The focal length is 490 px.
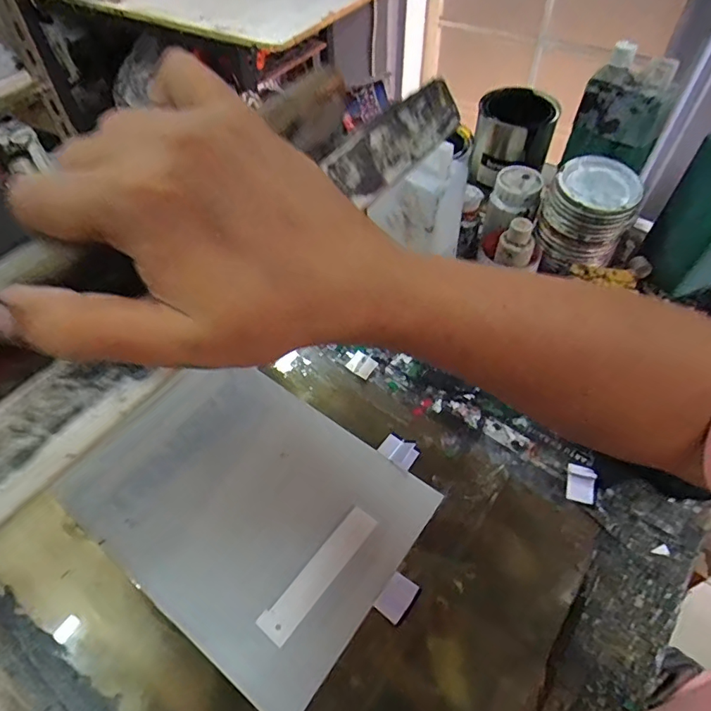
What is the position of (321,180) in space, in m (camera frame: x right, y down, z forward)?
(-0.015, -0.076, 0.212)

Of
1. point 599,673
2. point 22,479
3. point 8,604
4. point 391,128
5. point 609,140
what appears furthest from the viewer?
point 609,140

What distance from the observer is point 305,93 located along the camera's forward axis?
23.1cm

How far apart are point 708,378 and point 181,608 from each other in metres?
0.458

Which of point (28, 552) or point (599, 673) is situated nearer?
point (599, 673)

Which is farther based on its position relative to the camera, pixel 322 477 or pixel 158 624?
pixel 322 477

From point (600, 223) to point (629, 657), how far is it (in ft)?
1.507

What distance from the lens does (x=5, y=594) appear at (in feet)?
1.544

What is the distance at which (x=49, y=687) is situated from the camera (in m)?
0.422

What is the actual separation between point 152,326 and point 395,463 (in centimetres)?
41.2

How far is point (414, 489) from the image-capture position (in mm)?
524

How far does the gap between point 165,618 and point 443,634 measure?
0.309 m

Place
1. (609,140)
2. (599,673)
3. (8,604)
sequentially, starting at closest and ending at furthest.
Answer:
(599,673) < (8,604) < (609,140)

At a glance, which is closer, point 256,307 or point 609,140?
point 256,307

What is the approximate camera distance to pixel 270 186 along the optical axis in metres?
0.192

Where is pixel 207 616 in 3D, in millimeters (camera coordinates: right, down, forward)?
(-137, 240, 450)

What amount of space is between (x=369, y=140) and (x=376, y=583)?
395 millimetres

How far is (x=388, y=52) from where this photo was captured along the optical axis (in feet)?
6.448

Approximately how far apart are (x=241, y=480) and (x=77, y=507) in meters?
0.174

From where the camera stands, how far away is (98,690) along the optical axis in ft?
1.389

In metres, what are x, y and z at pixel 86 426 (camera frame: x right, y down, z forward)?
(-0.096, 0.025, 0.174)

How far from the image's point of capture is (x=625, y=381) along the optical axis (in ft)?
0.831

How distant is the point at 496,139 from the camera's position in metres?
0.675
